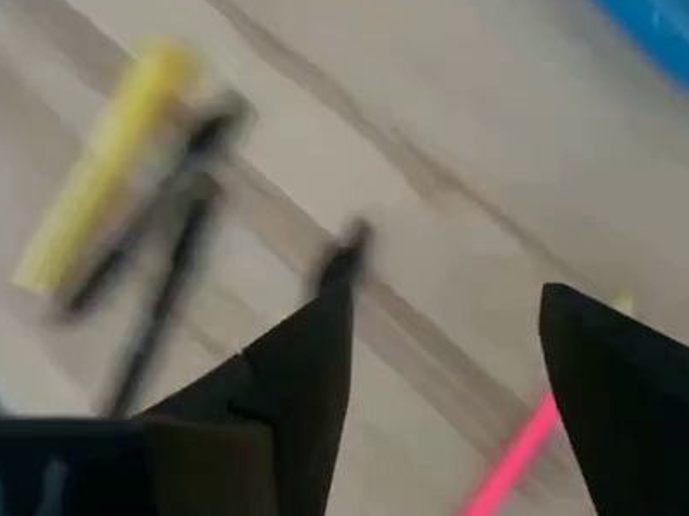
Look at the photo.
The yellow pencil near 107,164, relative to the gripper: left side or right side? Tell me briefly. Left, judging by the image.
Which way, and how far, should the hand shift sideways to be centered on the black pen near 341,257? Tell me briefly. Approximately 1.2 inches left.
How much does the wrist need to advance for the fingertips to be even with the yellow pencil near 107,164? Tell me briefly. 5.6 inches ahead.
Distance the end effector must still advance to come level with the black pen near 341,257? Tell me briefly. About 4.0 inches along the axis.
